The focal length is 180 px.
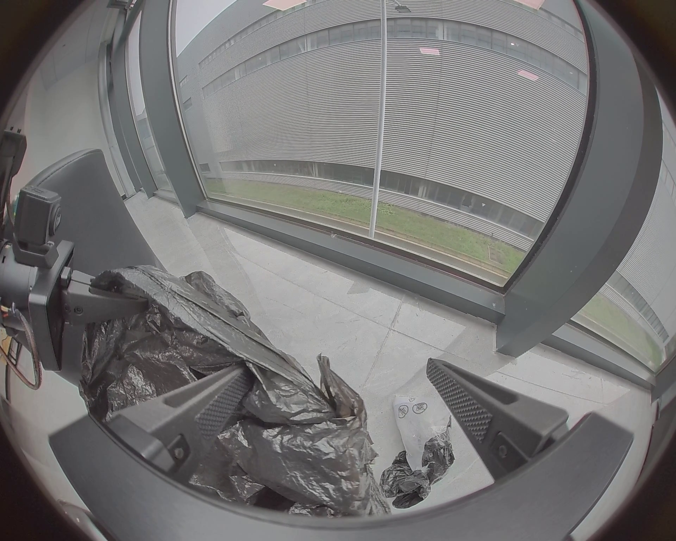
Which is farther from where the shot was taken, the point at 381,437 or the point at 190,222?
the point at 190,222

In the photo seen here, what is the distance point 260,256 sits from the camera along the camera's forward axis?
22.05 inches

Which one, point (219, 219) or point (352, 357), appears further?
point (219, 219)

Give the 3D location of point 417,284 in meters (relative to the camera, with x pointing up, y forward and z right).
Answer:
(-0.031, 0.419, 0.196)

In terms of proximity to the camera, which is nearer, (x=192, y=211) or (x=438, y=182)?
(x=438, y=182)

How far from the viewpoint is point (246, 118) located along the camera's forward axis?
0.460m

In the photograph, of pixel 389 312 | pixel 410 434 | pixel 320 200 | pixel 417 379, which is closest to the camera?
pixel 410 434

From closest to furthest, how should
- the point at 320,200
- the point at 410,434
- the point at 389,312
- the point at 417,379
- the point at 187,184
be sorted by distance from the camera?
the point at 410,434 < the point at 417,379 < the point at 389,312 < the point at 320,200 < the point at 187,184

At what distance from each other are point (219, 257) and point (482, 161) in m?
0.775

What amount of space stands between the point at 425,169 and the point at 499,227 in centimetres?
20.8

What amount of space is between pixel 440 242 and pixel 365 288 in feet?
0.735

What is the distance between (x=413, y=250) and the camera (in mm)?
469

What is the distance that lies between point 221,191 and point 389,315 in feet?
2.988

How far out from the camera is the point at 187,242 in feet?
2.133

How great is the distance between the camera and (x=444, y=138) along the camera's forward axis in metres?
0.279

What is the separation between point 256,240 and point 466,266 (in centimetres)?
66.6

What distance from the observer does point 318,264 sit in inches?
20.63

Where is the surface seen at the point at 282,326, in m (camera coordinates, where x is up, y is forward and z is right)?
(-0.123, 0.391, -0.121)

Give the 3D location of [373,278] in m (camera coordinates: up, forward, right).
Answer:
(-0.017, 0.480, 0.097)

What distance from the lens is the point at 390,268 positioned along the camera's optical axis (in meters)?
0.443

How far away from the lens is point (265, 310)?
0.421 meters

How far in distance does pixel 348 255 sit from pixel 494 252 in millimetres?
367

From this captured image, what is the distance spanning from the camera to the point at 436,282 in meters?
0.405
